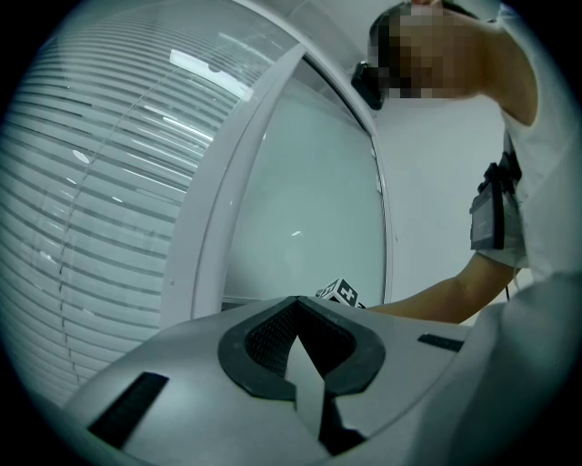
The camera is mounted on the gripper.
Operator: Tell me the distance from the viewpoint to pixel (360, 155). (Unit: cm)
Robot: Approx. 74.8 cm.
Operator: Can you estimate how far pixel (383, 163) is from pixel (366, 211)? (Unit: cm)
Robot: Approx. 72.4 cm.
Operator: How far from the camera would you say pixel (318, 109) is? (Unit: cm)
Robot: Approx. 51.3 cm.
Operator: what depth is pixel (383, 163) at
(Unit: cm)
Robot: Approx. 98.5 cm.
Operator: Please identify which of pixel (406, 137) and pixel (276, 254) is nearest the camera.
Robot: Pixel (276, 254).
Operator: How far from pixel (265, 247) is pixel (276, 254)? (Unit: cm)
Robot: Approx. 3.2 cm.
Operator: How far does the camera sit from pixel (265, 247)? (Unit: cm)
Robot: Approx. 28.4 cm.
